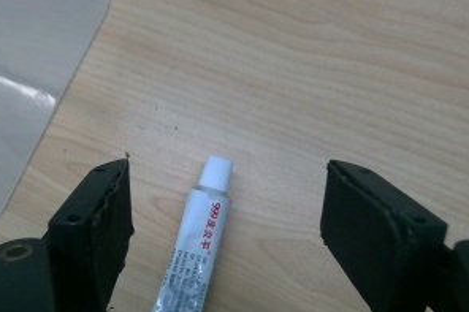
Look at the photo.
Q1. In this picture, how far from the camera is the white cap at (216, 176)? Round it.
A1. It's about 0.17 m away.

